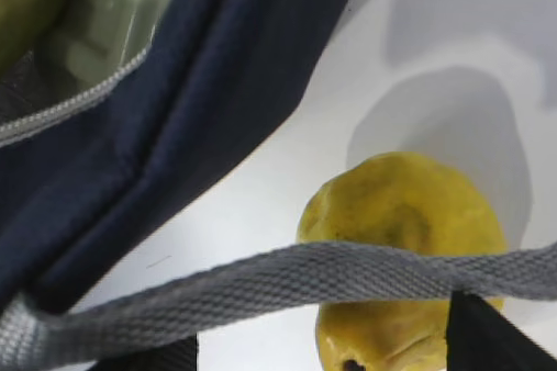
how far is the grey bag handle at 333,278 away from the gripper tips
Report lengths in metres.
0.019 m
